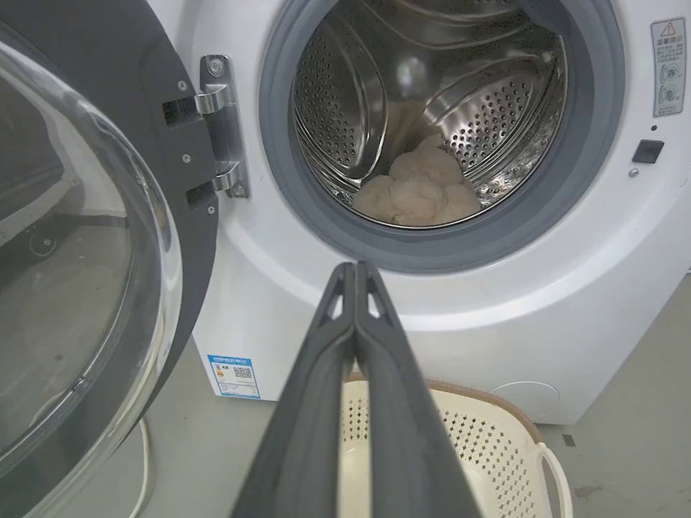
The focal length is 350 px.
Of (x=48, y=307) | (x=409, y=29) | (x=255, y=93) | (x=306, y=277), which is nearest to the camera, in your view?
(x=48, y=307)

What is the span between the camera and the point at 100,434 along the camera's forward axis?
23.1cm

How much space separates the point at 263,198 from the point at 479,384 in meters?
0.405

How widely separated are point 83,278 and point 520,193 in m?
0.440

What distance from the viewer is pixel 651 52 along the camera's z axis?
0.879 ft

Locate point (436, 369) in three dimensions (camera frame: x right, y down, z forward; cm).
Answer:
(12.9, 15.9, 50.5)

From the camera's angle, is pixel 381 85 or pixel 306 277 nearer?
pixel 306 277

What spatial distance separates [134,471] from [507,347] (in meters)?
0.583

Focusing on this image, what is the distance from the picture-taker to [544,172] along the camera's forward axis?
0.380 meters

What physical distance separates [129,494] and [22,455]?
0.344m

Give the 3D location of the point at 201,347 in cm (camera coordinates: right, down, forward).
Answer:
(-21.8, 13.4, 53.6)

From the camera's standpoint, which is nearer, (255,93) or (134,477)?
(255,93)

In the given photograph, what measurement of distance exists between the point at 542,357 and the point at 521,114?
466 millimetres

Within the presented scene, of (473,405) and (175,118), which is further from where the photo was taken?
(473,405)

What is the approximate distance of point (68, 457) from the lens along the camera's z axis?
0.248 m

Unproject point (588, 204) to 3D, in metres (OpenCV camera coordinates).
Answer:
(0.254, -0.057, 0.355)

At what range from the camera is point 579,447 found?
563 millimetres

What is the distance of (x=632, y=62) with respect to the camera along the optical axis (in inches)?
10.85

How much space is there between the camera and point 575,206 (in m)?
0.360

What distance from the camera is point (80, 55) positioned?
0.690 feet

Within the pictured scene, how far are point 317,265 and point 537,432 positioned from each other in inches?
13.57

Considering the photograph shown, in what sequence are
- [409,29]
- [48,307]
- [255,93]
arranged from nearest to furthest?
1. [48,307]
2. [255,93]
3. [409,29]

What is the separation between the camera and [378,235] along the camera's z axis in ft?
1.535
